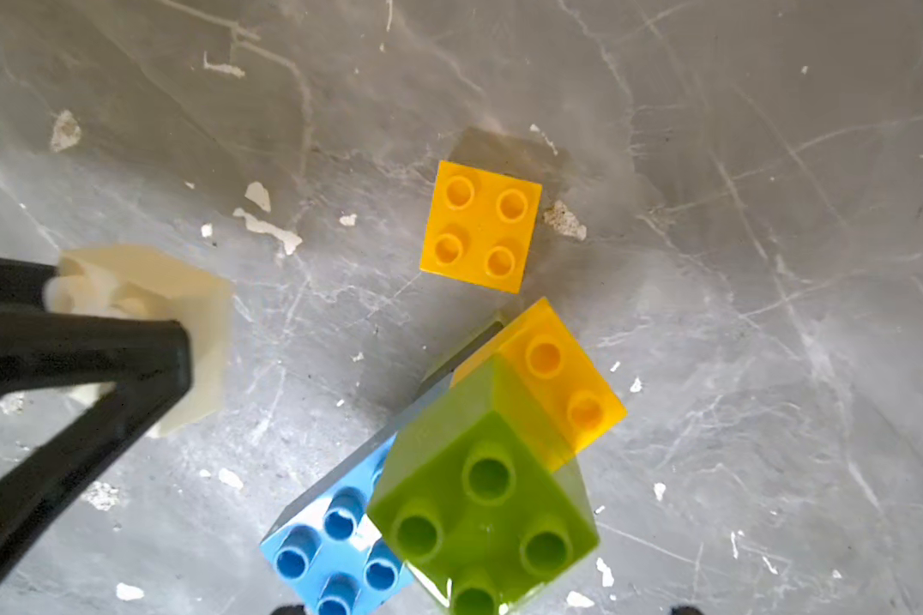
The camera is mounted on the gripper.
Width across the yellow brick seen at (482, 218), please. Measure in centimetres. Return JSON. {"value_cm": 3.1}
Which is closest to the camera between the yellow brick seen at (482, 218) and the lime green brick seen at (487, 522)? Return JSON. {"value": "lime green brick"}
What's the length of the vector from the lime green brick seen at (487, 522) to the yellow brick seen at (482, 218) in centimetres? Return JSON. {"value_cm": 9.5}
